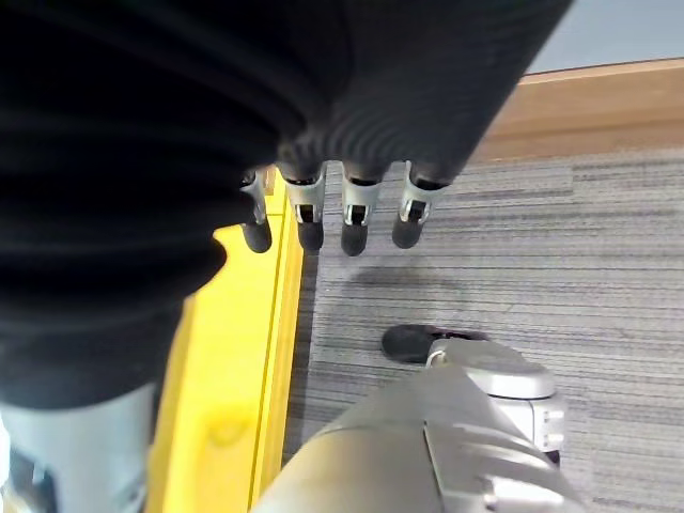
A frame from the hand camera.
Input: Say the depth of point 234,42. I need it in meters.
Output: 0.048 meters
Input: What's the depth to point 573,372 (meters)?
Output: 0.531 meters
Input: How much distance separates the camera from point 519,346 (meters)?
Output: 0.548 meters
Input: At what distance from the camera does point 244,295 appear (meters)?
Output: 0.447 meters
